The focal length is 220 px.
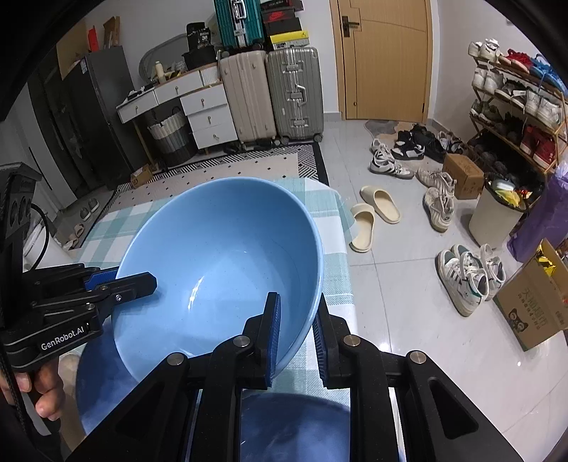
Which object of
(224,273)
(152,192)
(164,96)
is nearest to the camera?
(224,273)

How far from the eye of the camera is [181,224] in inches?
7.66

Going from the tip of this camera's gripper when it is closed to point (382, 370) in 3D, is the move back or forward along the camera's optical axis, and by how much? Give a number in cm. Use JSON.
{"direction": "back", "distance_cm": 6.9}

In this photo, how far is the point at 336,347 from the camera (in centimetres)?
7.6

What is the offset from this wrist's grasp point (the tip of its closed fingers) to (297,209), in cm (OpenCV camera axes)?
(0.1, -6.2, 2.8)

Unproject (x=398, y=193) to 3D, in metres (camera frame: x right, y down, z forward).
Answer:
(0.606, -0.297, 1.135)

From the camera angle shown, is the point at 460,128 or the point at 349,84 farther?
the point at 349,84

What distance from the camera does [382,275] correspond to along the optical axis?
82.8 centimetres

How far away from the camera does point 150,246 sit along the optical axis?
17.7cm

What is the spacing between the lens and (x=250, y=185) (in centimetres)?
18.4

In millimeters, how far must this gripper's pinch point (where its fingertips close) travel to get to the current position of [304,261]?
42

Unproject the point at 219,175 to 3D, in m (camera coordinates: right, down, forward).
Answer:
(-0.563, -0.524, 1.512)

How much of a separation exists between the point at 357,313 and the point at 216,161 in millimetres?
1598

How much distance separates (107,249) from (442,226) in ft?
4.330

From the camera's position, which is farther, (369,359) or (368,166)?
(368,166)

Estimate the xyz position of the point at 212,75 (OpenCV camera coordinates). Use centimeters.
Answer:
(-62.4, -128.9, 119.1)

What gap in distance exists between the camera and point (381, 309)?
74.2 cm

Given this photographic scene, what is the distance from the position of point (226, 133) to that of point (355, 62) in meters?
1.426

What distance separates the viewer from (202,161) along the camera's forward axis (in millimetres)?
1715

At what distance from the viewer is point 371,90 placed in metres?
1.708

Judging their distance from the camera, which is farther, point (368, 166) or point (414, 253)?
point (368, 166)

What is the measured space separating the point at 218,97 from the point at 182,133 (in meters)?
0.549

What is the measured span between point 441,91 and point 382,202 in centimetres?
183.0

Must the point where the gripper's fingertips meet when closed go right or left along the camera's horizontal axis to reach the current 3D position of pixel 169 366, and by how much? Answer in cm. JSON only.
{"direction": "left", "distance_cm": 4.7}

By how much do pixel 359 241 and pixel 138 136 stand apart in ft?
7.438

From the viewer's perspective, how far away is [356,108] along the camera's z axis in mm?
1897

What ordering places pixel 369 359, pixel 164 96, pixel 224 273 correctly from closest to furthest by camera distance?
pixel 369 359 < pixel 224 273 < pixel 164 96
